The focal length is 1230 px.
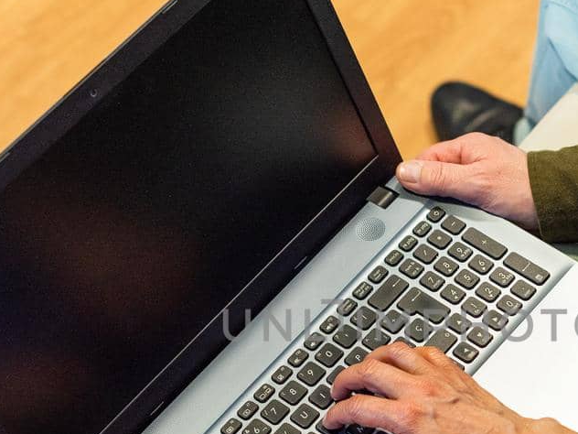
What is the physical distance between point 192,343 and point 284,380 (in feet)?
0.25

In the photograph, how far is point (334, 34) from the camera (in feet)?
3.02

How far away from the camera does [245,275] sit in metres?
0.97

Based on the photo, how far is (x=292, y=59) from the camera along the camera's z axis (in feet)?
2.98

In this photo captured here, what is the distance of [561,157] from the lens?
1012mm

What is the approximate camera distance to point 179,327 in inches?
37.2

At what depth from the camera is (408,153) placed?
62.9 inches

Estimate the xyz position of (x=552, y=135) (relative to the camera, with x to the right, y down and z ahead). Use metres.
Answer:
(0.25, -0.08, 1.15)

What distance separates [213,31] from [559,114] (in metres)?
0.44

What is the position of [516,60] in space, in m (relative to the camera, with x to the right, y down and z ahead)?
(0.31, -0.21, 1.66)

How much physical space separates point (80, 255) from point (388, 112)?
848 mm

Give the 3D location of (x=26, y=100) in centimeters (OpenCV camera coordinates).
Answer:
(-34, -15, 170)

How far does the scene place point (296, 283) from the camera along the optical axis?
1.00m

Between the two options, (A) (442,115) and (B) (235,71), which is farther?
(A) (442,115)

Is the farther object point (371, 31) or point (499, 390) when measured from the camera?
point (371, 31)

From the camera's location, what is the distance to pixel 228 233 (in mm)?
941

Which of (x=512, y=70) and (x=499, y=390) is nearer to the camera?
(x=499, y=390)

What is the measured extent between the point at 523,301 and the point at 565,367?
0.06 m

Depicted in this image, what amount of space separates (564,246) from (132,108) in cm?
41

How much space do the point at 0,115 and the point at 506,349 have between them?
0.95 meters

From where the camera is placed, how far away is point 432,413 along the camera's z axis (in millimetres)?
873
